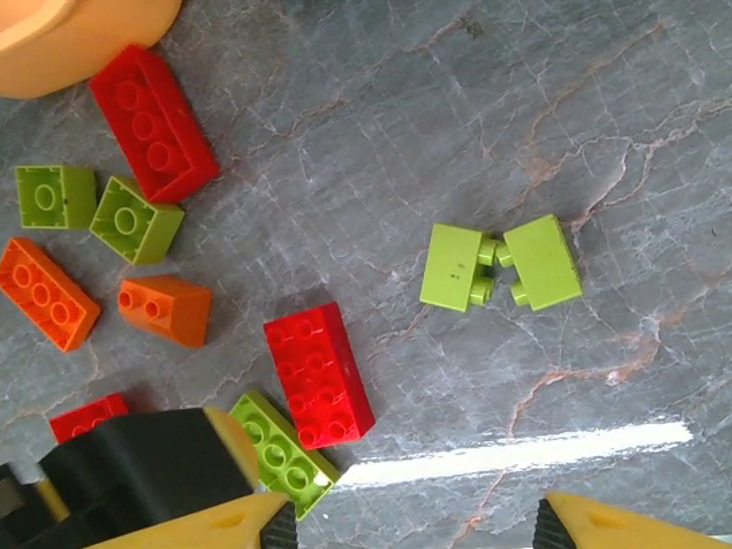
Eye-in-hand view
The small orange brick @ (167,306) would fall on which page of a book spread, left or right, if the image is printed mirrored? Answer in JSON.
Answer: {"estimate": "right"}
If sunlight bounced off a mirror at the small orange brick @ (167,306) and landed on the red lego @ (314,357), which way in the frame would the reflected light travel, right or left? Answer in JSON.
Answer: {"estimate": "right"}
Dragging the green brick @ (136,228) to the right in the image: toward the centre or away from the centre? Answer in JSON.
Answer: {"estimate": "toward the centre"}
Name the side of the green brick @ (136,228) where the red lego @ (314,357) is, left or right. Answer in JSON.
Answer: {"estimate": "right"}
